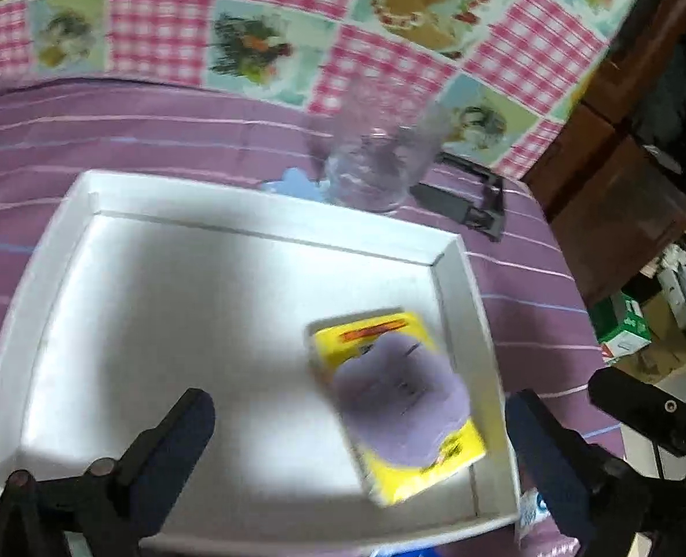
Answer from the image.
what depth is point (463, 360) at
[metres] Point (463, 360) is at a depth of 0.218 m.
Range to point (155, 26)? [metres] Seen from the camera, point (155, 26) lies at a depth of 0.260 m.
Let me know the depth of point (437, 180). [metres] The depth of point (437, 180) is 0.358 m.
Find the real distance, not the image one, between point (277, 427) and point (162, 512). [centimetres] Measured point to point, point (277, 427) and point (162, 512) are 11.1 cm apart.
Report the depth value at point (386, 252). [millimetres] Seen from the camera, point (386, 252) lies at a depth of 264 mm.
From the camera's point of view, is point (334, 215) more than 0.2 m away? Yep.
